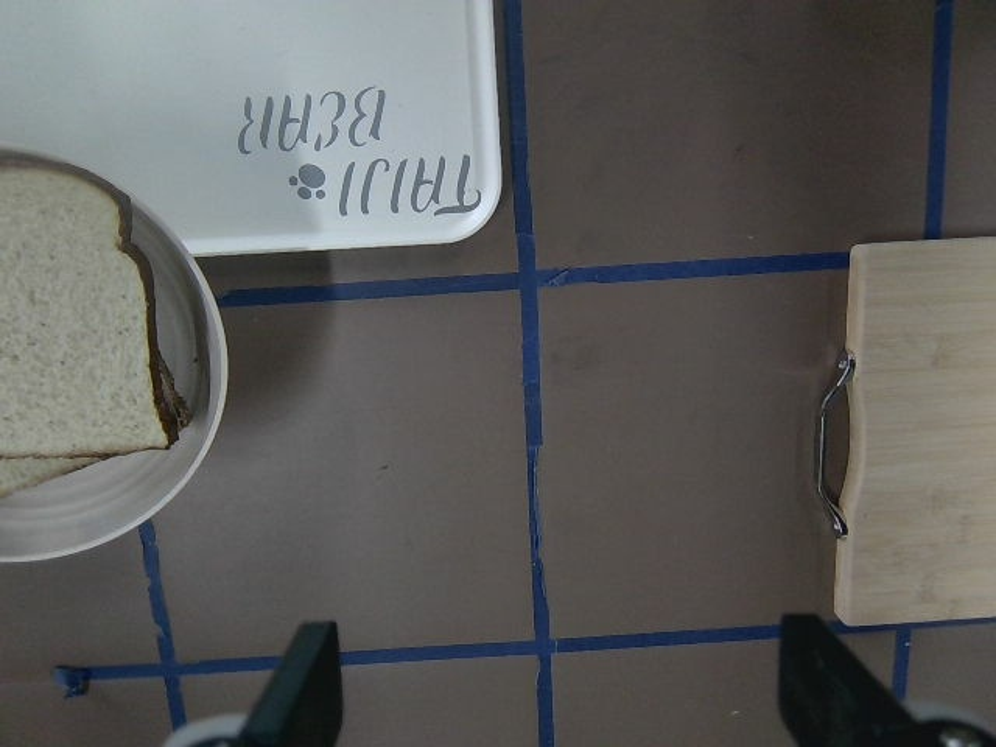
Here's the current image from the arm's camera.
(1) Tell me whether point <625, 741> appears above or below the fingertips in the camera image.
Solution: below
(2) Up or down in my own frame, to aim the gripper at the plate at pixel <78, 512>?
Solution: down
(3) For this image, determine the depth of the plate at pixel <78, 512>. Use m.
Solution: 0.413
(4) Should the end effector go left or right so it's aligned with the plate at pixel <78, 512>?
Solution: left
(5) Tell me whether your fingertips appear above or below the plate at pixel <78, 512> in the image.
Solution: below
